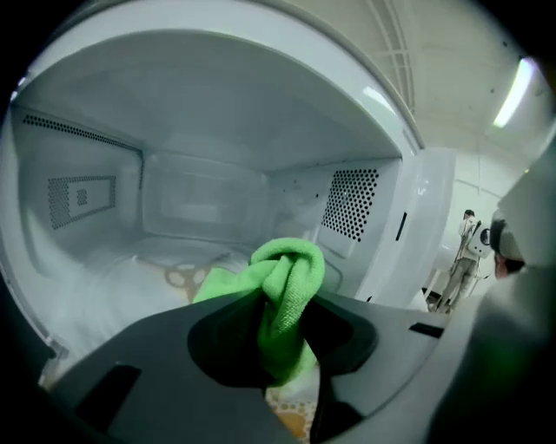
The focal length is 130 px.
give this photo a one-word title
cleaning
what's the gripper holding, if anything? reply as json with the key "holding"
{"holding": "green cloth"}
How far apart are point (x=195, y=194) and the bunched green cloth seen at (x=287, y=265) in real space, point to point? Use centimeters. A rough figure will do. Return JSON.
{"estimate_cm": 26}
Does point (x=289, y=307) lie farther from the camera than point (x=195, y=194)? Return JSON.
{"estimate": false}
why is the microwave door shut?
it's not shut, it's open
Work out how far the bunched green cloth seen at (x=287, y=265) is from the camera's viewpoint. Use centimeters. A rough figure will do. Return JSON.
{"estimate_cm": 9}
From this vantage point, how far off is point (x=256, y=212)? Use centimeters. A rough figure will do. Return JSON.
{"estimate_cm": 31}
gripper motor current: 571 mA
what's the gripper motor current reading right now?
the gripper motor current is 571 mA.
